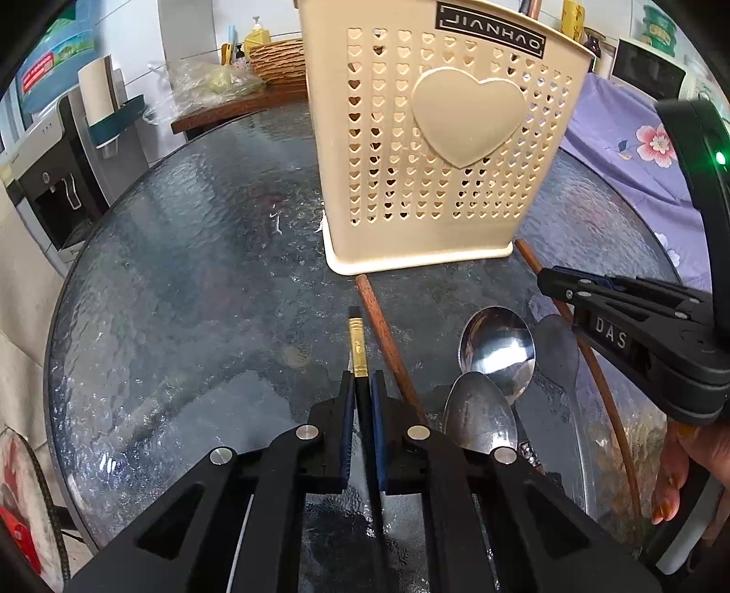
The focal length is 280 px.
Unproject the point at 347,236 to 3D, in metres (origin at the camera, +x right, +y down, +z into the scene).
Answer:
(-0.009, -0.038, 0.149)

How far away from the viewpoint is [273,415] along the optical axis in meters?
0.124

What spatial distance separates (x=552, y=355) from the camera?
13.7cm

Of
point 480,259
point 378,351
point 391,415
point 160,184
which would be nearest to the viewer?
point 391,415

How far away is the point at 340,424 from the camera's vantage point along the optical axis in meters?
0.086

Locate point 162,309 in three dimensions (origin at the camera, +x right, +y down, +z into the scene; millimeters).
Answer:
(-140, 1, 158)

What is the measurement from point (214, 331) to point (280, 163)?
0.206 metres

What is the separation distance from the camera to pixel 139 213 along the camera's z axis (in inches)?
9.08

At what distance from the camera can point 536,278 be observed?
17.4cm

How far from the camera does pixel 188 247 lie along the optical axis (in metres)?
0.193

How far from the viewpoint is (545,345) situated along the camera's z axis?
0.141 meters

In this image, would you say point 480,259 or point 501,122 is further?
point 480,259

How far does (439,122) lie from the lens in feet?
0.315

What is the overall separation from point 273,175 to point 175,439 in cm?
24.6

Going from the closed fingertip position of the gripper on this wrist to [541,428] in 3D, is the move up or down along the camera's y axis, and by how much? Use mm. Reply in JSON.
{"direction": "down", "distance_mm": 29}

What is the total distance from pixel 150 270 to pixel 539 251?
0.317m

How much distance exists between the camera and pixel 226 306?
15.9cm

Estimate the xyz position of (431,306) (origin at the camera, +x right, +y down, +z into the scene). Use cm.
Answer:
(3.9, 0.0, 16.0)

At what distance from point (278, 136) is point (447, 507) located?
0.413 meters

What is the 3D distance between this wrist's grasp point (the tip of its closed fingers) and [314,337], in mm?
37

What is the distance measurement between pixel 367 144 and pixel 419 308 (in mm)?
93

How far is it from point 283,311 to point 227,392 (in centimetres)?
5.7

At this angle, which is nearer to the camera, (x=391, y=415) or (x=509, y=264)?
(x=391, y=415)

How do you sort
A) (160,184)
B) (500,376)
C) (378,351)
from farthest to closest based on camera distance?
(160,184) → (378,351) → (500,376)

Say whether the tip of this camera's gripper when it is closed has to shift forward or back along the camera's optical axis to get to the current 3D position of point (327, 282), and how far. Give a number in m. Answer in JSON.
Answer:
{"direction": "forward", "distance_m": 0.039}

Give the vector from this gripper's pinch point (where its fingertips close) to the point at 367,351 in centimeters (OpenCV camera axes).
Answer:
(0.2, -1.2, 1.3)
